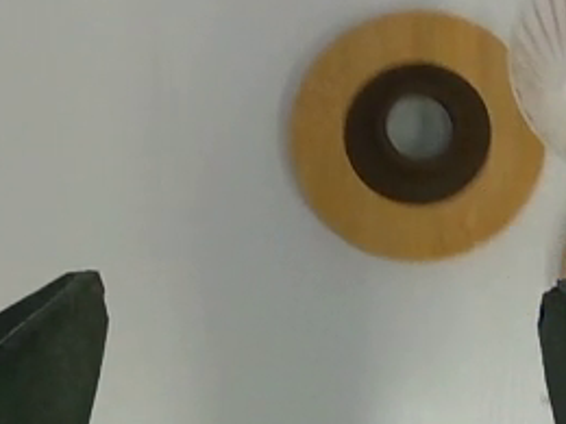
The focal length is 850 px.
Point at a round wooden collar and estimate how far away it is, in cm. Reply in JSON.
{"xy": [403, 207], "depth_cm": 39.6}
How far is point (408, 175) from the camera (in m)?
0.395
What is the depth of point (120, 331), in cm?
40.3
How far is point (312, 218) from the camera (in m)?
0.407
